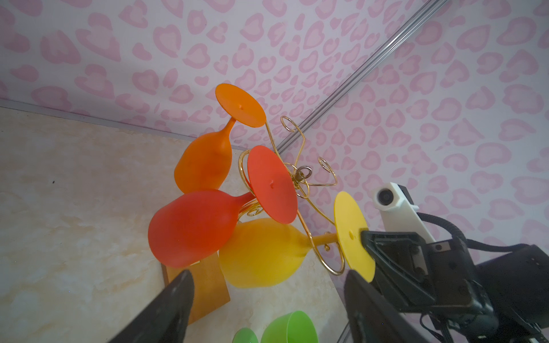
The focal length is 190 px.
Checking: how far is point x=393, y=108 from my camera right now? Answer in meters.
0.717

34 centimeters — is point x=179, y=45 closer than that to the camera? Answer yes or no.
no

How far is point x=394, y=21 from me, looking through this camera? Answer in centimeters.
65.1

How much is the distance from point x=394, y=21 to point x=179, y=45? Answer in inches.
27.6

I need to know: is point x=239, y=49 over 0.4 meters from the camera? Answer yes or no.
yes

